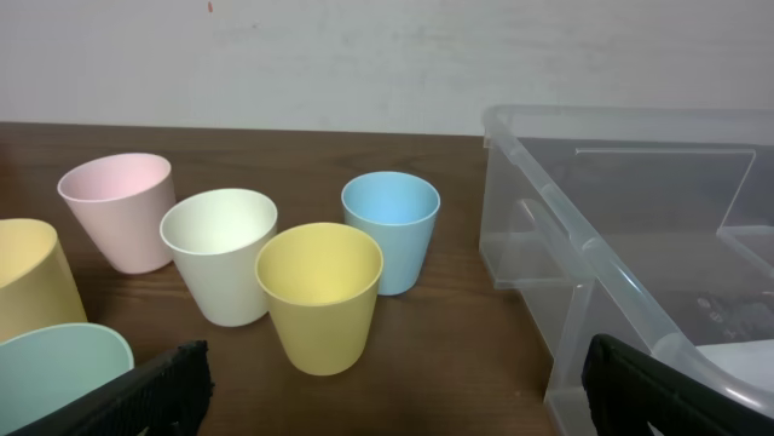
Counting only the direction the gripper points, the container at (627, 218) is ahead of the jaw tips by 0.299 metres.
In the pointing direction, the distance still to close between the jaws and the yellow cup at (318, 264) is 0.166 metres.
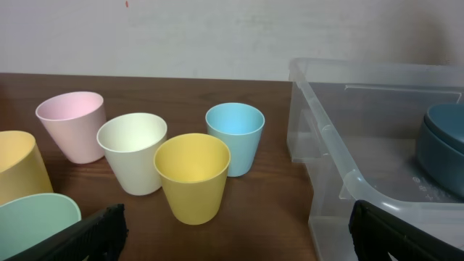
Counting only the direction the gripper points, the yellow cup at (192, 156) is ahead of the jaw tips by 0.166 metres.
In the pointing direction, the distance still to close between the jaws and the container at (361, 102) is 0.288 metres.
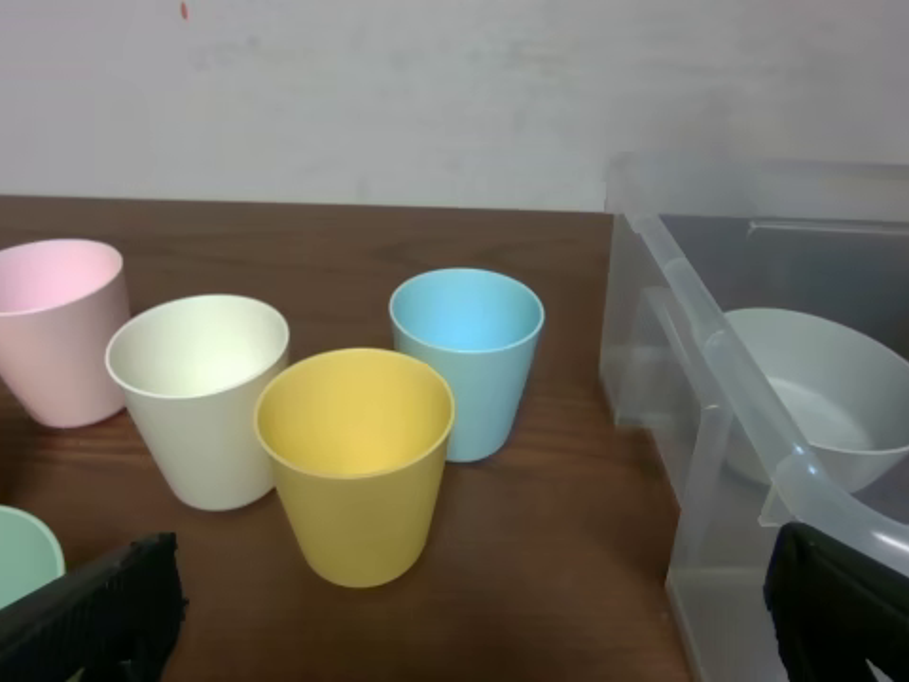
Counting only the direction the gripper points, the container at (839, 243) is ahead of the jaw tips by 0.287 metres.
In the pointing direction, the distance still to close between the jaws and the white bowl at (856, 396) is 0.224 metres.
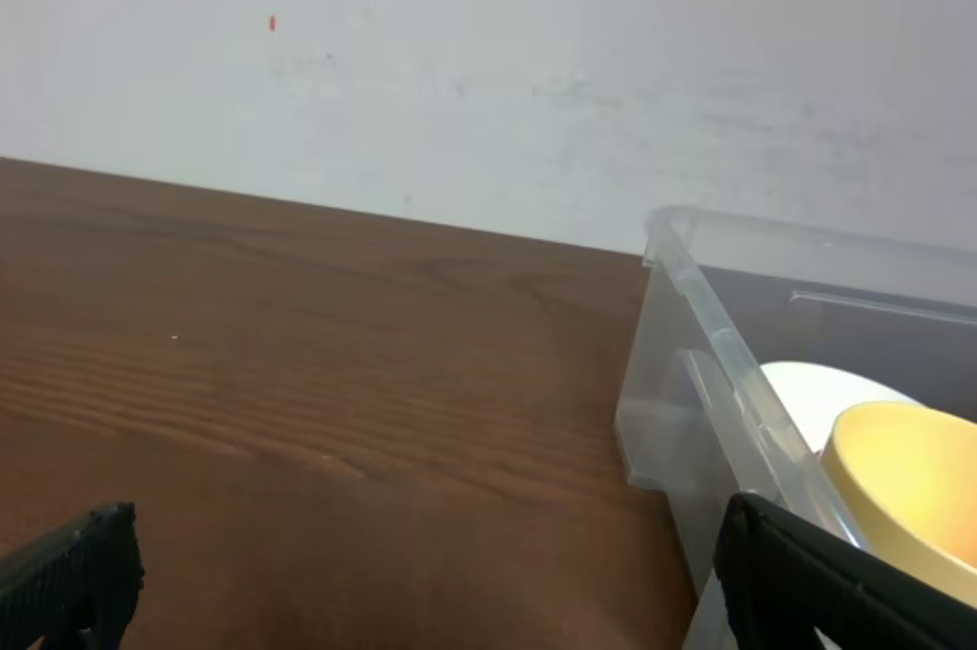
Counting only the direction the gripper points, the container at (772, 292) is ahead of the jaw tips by 0.260 metres.
